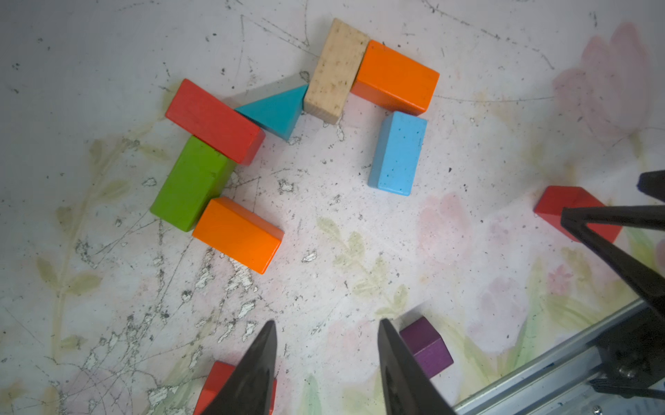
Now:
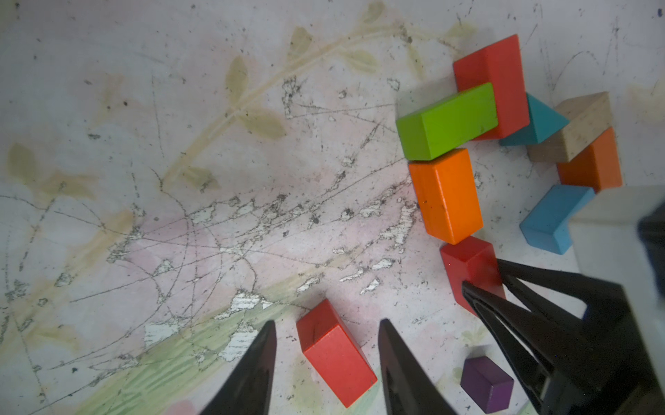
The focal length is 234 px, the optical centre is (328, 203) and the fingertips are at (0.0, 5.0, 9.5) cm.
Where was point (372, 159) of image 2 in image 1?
[175, 245]
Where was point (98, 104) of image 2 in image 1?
out of view
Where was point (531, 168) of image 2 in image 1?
[340, 129]
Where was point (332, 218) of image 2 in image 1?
[177, 305]
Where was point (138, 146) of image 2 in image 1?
[27, 349]
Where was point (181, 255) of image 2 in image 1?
[96, 392]
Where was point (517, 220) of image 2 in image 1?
[362, 182]
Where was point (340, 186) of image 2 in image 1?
[166, 281]
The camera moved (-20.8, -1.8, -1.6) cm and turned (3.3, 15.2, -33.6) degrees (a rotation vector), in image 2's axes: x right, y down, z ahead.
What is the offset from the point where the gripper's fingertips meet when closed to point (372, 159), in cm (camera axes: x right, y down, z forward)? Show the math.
Match in image 1: (175, 245)
Lens distortion: small
Without the rotation = (175, 245) rotated by (-3.3, -15.2, 33.6) degrees = (66, 134)
Disparity in x = 66 - 372 = -306 px
Pixels from centre = 66 - 328 = -262 px
Depth = (focal length · move right - pixels from centre · move ahead) / disparity = (234 · (-20.8) - (-262) · (-1.6)) / (-306) = (-4867.2 - 419.2) / (-306) = -5286.4 / (-306) = 17.3 cm
Right of the camera ≈ 3.2 cm
Down from the camera ≈ -3.0 cm
From the fingertips = (right, down, depth) - fingertips = (3.2, -3.0, 17.3) - (0.0, 5.0, 9.5) = (3.2, -8.0, 7.8) cm
Between the fingers? no
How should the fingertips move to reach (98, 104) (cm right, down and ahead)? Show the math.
Match in image 1: out of view, so can't triangulate
Depth by eye ≈ 12.3 cm
Right of the camera ≈ -12.1 cm
Down from the camera ≈ -4.9 cm
From the fingertips = (right, down, depth) - fingertips = (-12.1, -4.9, 12.3) - (0.0, 5.0, 9.5) = (-12.1, -9.9, 2.8) cm
Between the fingers? no
